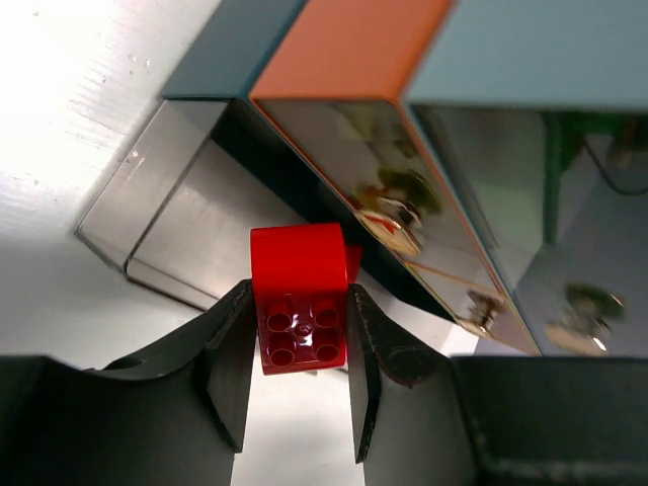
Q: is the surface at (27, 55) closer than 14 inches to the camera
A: Yes
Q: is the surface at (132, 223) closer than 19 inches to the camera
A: Yes
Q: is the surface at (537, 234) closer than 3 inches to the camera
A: No
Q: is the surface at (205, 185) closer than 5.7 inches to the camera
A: No
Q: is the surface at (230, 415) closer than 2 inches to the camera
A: No
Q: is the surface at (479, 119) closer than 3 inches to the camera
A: No
